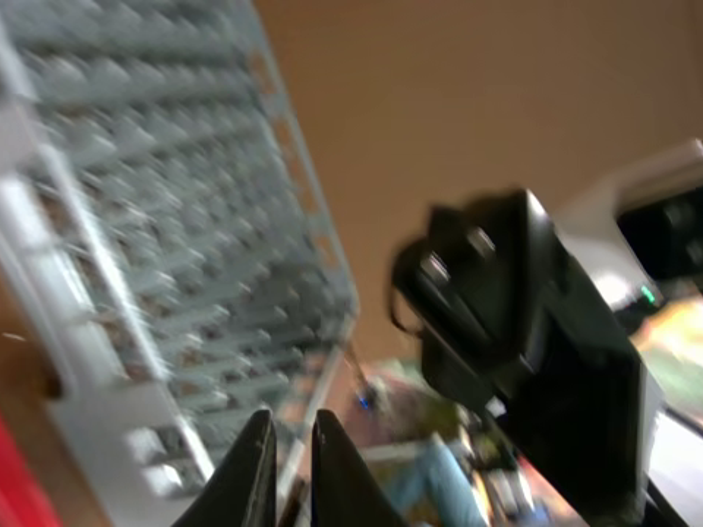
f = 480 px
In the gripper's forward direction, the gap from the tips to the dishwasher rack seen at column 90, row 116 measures 14.6 inches.
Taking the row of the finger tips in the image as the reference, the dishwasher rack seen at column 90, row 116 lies above it.
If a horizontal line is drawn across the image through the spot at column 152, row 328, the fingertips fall below it.
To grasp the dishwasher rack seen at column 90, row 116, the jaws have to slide left.
